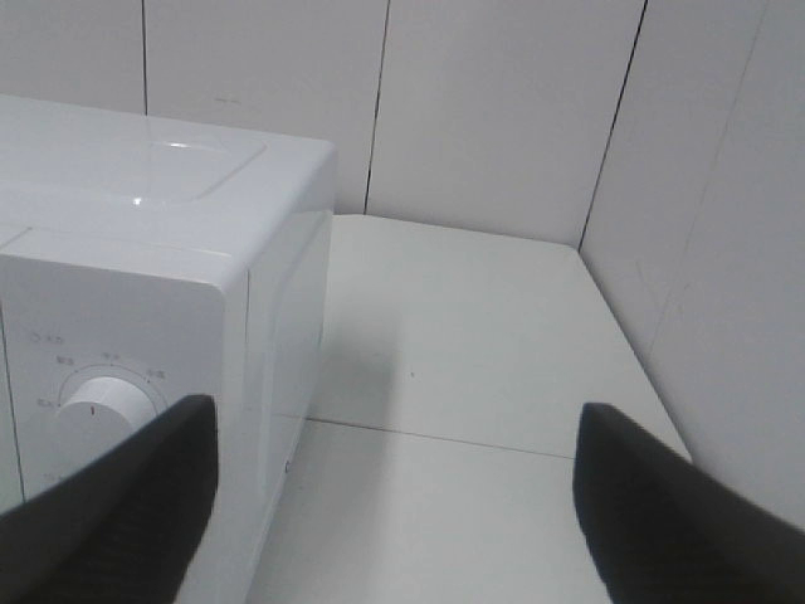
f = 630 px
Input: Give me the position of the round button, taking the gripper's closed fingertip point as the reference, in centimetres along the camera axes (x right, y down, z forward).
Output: (-11.2, 1.7, 12.0)
